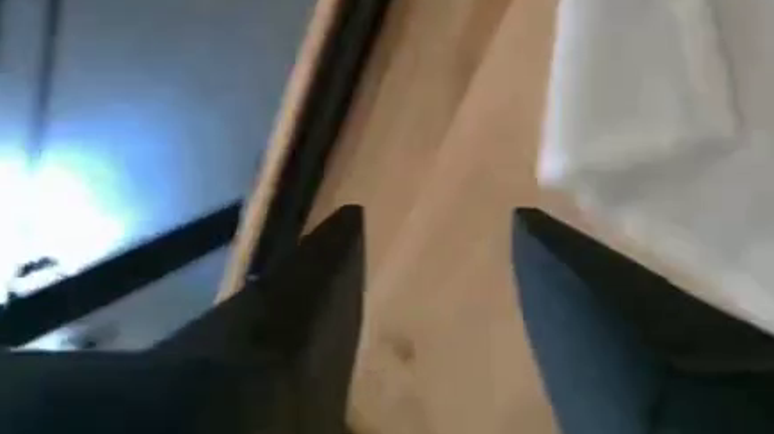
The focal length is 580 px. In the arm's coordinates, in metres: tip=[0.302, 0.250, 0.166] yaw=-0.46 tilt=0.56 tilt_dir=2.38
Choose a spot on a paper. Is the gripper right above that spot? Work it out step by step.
Paper: pixel (746, 144)
Spot straight below the gripper: (610, 109)
Offset right in the picture ≈ 0.053 m
Offset up in the picture ≈ -0.010 m
Picture right, in the arm's axes = (cos(yaw), sin(yaw)) = (cos(-0.46), sin(-0.46)) = (0.896, -0.444)
Picture up, in the arm's axes = (-sin(yaw), cos(yaw)) = (0.444, 0.896)
Move = offset right × picture right + offset up × picture up = 0.053 × (0.896, -0.444) + (-0.010) × (0.444, 0.896) = (0.043, -0.032) m
Target = tip + move = (0.302, 0.250) + (0.043, -0.032) = (0.345, 0.218) m
Distance to move = √(0.043² + (-0.032)²) = 0.054 m
Lined up (within 0.02 m)? 0.054 ≥ 0.02, so no
